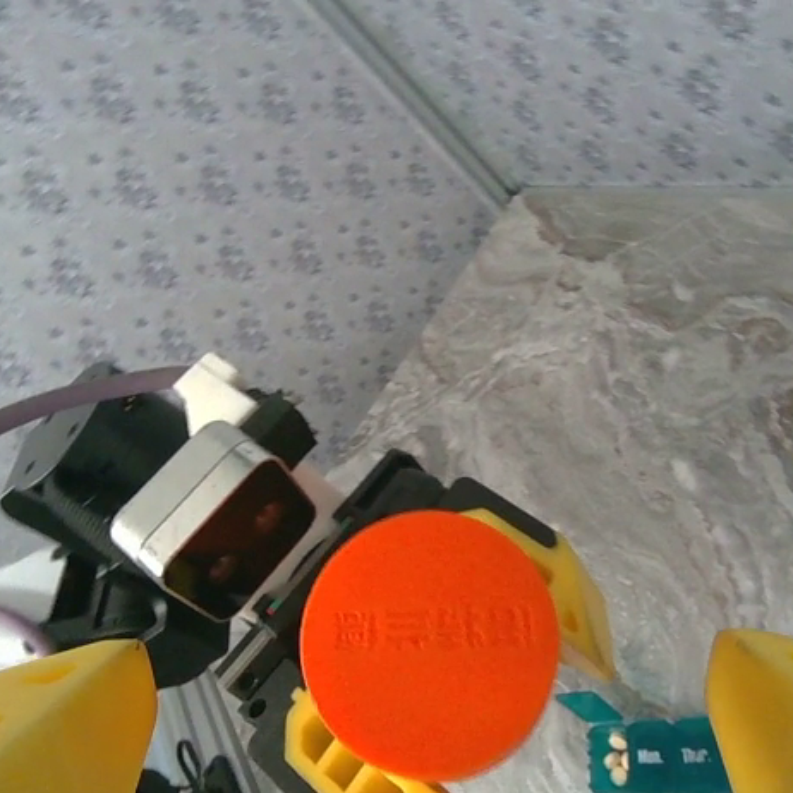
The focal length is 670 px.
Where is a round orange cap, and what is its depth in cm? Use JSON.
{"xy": [429, 639], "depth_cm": 12.5}
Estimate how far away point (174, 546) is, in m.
0.16
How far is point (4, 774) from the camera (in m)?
0.06
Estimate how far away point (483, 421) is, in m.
0.69
